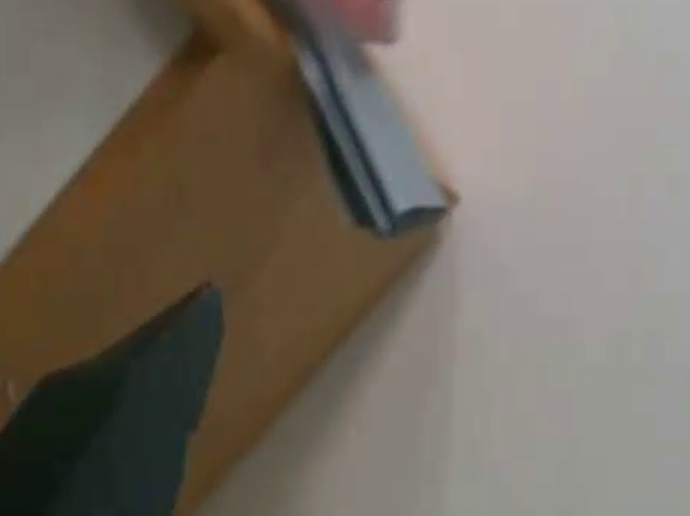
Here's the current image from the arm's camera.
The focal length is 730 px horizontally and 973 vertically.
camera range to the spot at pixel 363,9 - 29.4 centimetres
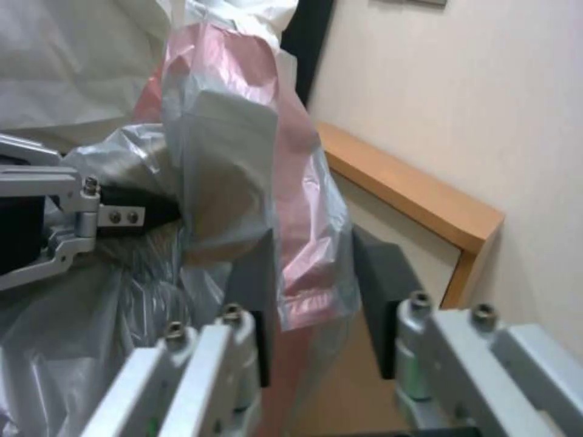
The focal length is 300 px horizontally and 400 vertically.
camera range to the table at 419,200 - 31.3 centimetres
